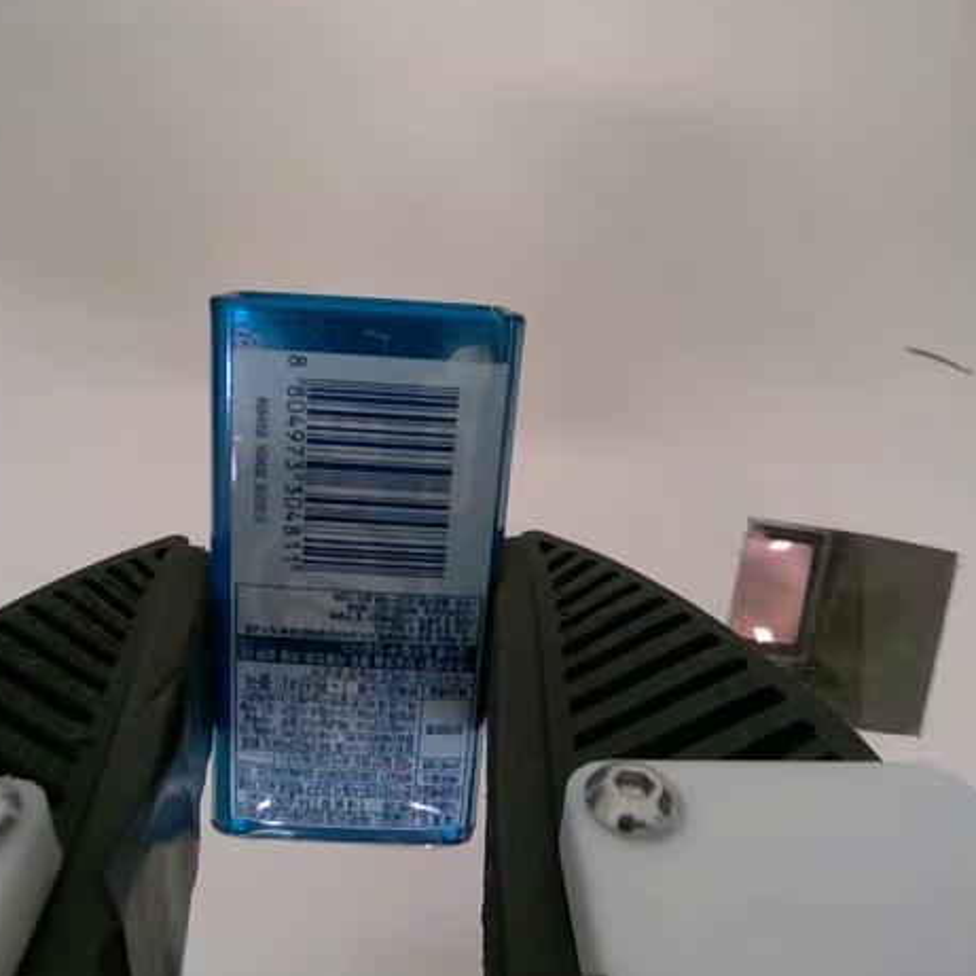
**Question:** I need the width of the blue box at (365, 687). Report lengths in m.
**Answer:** 0.038

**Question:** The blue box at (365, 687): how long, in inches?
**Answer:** 3.1

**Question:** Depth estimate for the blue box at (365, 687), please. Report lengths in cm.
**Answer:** 11.7

